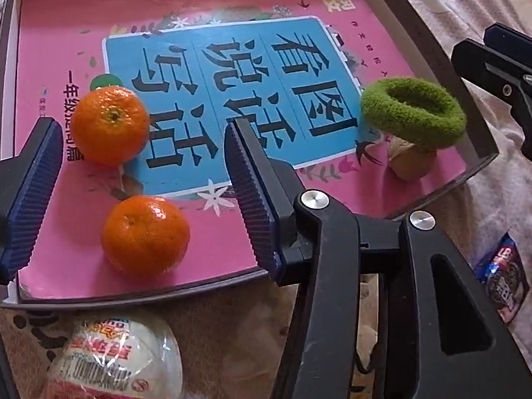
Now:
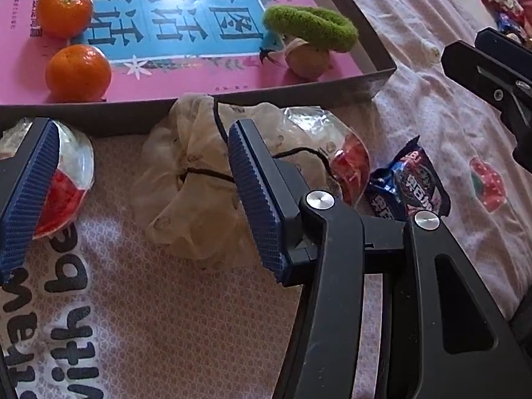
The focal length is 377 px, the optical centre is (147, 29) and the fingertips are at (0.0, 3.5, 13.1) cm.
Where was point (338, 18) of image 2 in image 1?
[442, 98]
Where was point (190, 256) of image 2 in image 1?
out of view
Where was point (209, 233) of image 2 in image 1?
out of view
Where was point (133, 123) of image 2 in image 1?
[221, 292]
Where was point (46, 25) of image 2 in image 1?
[89, 152]
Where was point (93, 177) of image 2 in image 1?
[182, 381]
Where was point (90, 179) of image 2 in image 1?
[180, 386]
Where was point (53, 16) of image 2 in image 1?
[97, 143]
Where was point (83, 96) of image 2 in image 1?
[156, 277]
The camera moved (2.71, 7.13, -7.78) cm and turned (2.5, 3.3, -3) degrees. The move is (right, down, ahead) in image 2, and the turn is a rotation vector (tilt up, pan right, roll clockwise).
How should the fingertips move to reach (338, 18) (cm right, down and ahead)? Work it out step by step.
In image 1: (442, 98)
Lens distortion: too large to triangulate
Estimated depth ≈ 27.3 cm
Right of the camera ≈ 15.2 cm
Down from the camera ≈ -0.9 cm
From the fingertips = (right, down, depth) − fingertips = (15.2, -0.9, 27.3) − (0.0, 3.5, 13.1) = (15.2, -4.4, 14.2) cm
Between the fingers? no
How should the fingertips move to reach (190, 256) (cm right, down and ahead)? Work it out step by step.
In image 1: out of view, so can't triangulate
Estimated depth ≈ 14.5 cm
Right of the camera ≈ 1.9 cm
Down from the camera ≈ 10.1 cm
From the fingertips = (right, down, depth) − fingertips = (1.9, 10.1, 14.5) − (0.0, 3.5, 13.1) = (1.9, 6.6, 1.4) cm
Between the fingers? no
